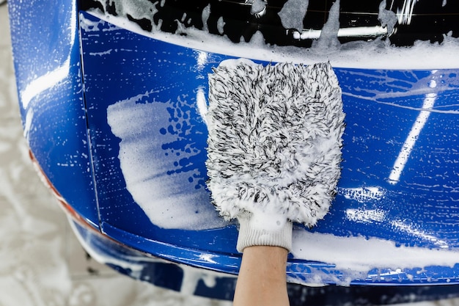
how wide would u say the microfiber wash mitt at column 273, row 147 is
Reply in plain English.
Something like 19.1 cm.
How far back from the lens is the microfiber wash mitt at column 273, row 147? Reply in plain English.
Approximately 87.6 cm.
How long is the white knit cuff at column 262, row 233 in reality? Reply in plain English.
Probably 7.4 cm.
